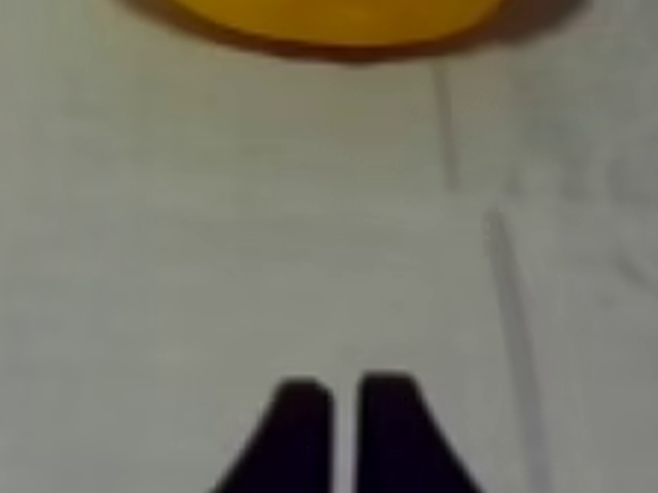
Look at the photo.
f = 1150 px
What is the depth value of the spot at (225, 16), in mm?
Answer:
357 millimeters.
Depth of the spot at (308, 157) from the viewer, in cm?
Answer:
34 centimeters.
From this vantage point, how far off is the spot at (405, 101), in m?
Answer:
0.36 meters.
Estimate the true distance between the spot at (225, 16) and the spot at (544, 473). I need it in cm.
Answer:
17 centimeters.
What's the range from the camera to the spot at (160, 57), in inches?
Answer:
14 inches.
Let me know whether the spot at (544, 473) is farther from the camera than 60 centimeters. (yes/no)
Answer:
No.
